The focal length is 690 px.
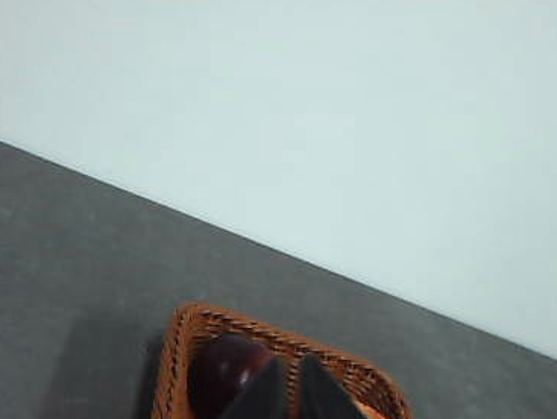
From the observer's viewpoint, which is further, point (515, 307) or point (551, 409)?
point (515, 307)

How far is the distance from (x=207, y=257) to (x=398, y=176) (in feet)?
0.79

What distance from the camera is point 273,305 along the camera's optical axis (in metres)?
0.70

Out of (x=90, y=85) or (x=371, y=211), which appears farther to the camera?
(x=371, y=211)

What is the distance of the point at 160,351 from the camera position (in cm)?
55.3

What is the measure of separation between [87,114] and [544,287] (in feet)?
1.95

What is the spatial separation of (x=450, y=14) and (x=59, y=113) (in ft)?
1.38

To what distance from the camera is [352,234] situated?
82.0 cm

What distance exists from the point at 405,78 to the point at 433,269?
0.25 m

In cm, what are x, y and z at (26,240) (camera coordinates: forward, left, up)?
(60.6, 21.9, -2.7)

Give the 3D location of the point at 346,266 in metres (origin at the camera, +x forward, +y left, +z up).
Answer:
(0.838, -0.083, -0.070)

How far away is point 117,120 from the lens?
0.74 meters

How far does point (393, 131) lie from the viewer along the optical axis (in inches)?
30.25

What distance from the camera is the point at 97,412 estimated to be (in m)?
0.47

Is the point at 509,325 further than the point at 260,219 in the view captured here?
Yes

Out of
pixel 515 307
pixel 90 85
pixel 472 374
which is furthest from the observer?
pixel 515 307

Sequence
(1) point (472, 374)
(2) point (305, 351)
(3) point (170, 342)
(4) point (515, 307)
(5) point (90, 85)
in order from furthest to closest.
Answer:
(4) point (515, 307), (1) point (472, 374), (5) point (90, 85), (2) point (305, 351), (3) point (170, 342)

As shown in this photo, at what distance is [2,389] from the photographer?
0.45 meters

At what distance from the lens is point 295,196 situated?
2.603ft

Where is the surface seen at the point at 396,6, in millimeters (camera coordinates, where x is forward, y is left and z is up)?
(711, -122, 209)

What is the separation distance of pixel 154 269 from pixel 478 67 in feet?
1.33

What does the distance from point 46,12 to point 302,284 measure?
38.8 centimetres

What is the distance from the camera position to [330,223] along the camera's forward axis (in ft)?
2.66
